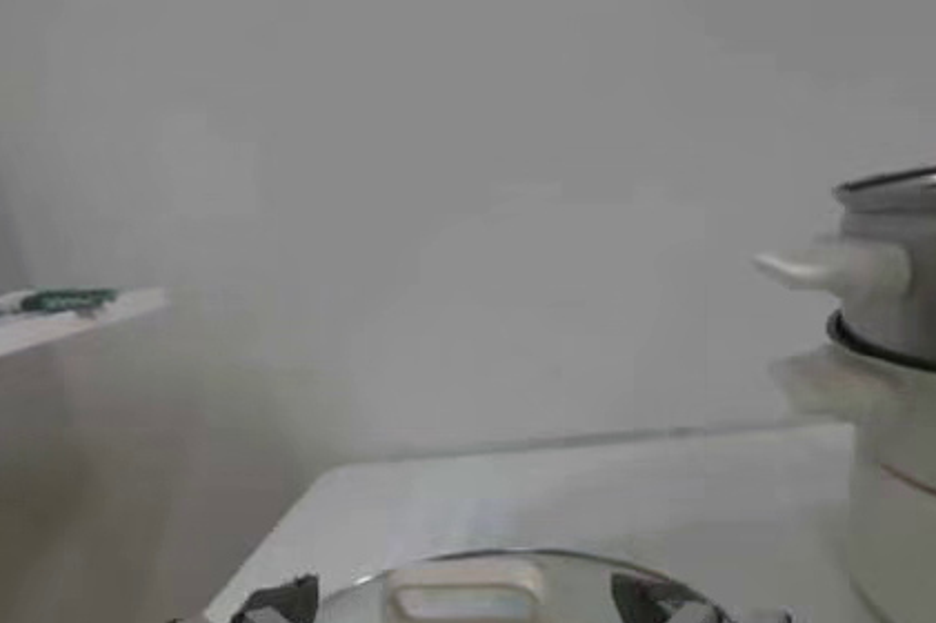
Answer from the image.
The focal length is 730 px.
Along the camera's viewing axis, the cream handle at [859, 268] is 30.9 centimetres out.
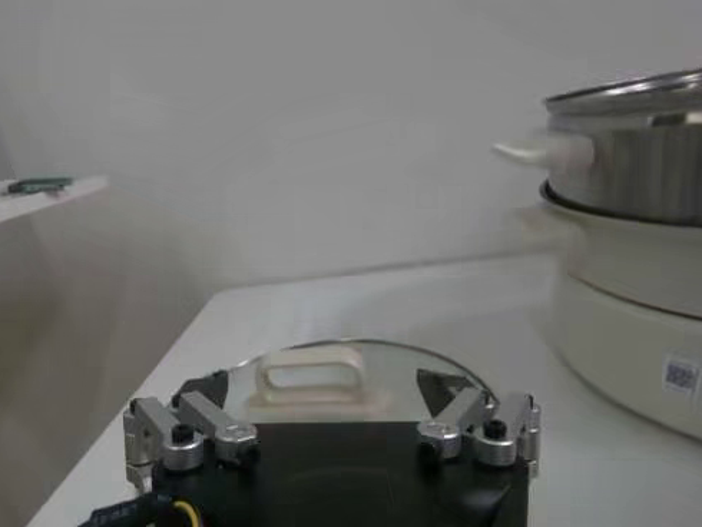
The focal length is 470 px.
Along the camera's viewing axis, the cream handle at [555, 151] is 31.1 centimetres out.
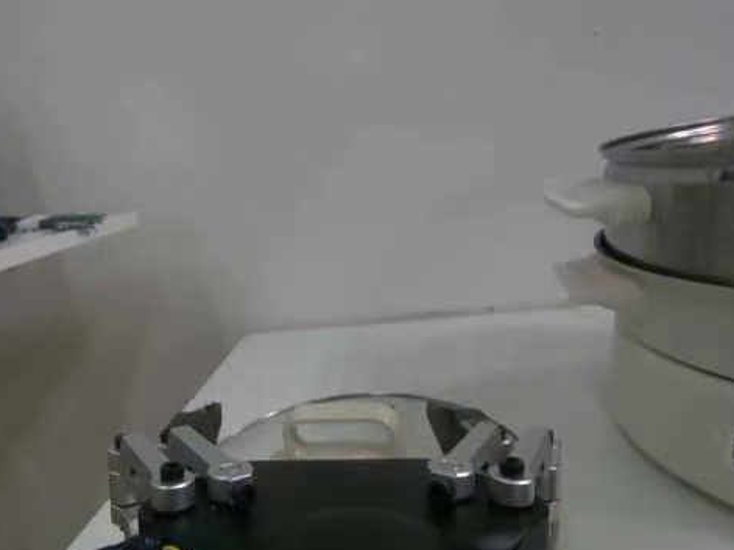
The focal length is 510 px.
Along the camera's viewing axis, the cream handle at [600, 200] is 31.9 centimetres out.
